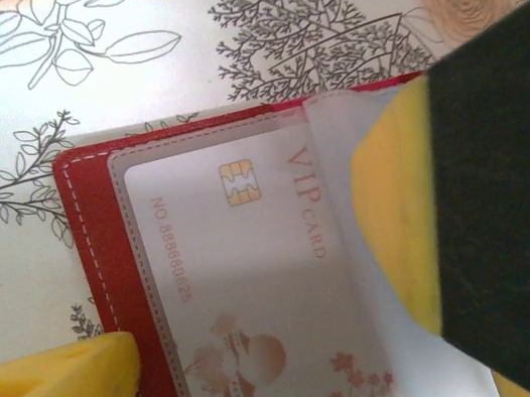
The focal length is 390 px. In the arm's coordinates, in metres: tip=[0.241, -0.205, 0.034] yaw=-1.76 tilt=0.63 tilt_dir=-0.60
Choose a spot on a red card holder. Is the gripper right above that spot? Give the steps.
Red card holder: at (85, 234)
Spot straight below the gripper: (304, 337)
Gap right in the picture ~ -0.055 m
Gap up in the picture ~ 0.028 m
Picture right, in the arm's axes = (cos(yaw), sin(yaw)) = (cos(-1.76), sin(-1.76)) = (-0.188, -0.982)
Picture up, in the arm's axes = (-sin(yaw), cos(yaw)) = (0.982, -0.188)
Move = gap right * picture right + gap up * picture up = -0.055 * (-0.188, -0.982) + 0.028 * (0.982, -0.188) = (0.038, 0.049) m
Target = tip + move = (0.241, -0.205) + (0.038, 0.049) = (0.279, -0.156) m
Distance to move = sqrt(0.038**2 + 0.049**2) = 0.062 m
Lined up (within 0.02 m)? 0.062 >= 0.02, so no
